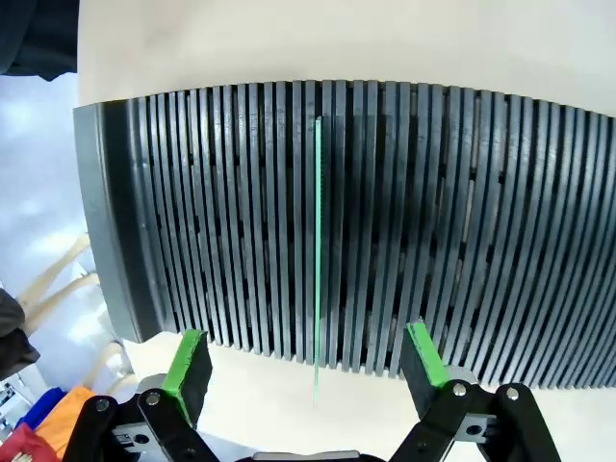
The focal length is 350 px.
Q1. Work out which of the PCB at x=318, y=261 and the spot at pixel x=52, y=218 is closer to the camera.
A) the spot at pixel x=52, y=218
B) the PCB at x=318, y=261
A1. B)

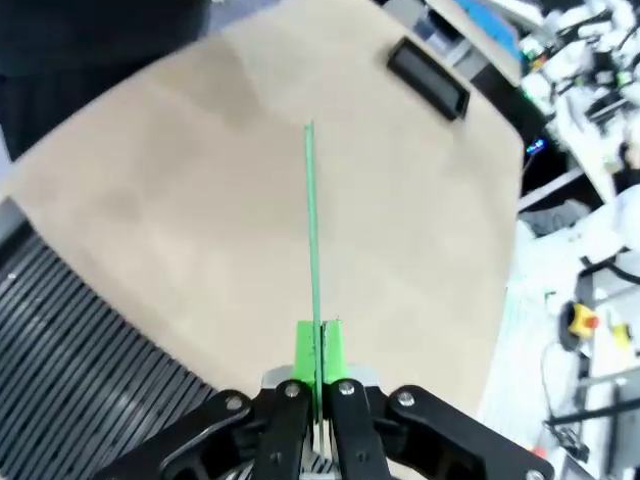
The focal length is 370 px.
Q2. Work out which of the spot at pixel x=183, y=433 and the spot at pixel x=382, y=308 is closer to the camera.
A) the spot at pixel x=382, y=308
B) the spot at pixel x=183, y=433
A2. B)

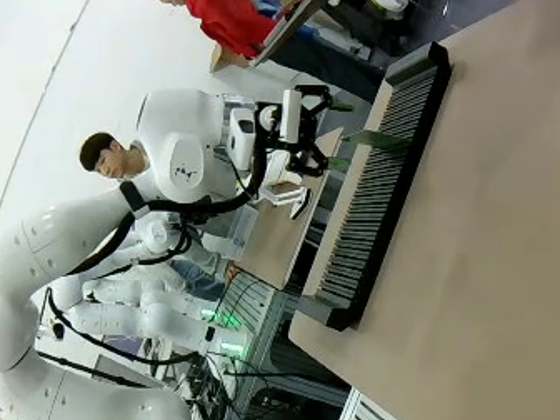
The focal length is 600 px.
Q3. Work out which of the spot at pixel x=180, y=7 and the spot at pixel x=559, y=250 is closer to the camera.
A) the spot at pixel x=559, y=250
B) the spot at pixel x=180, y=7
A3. A)

